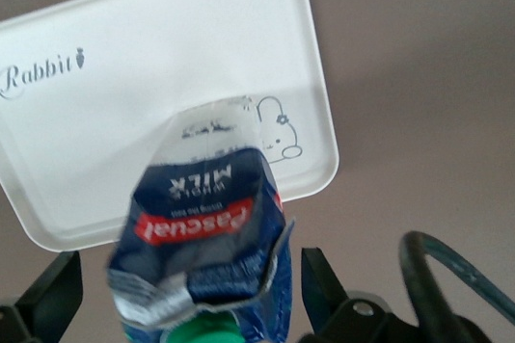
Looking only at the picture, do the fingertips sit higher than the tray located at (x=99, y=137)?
No
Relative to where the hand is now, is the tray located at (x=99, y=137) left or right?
Left
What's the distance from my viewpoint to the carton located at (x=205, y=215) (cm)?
18.0 cm
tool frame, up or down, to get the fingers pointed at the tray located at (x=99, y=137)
Up
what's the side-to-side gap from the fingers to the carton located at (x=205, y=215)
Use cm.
Right by 0.6 cm
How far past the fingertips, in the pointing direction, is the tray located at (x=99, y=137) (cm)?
17.6 cm
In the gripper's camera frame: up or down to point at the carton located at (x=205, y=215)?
Up
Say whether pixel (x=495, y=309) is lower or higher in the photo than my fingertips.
Lower
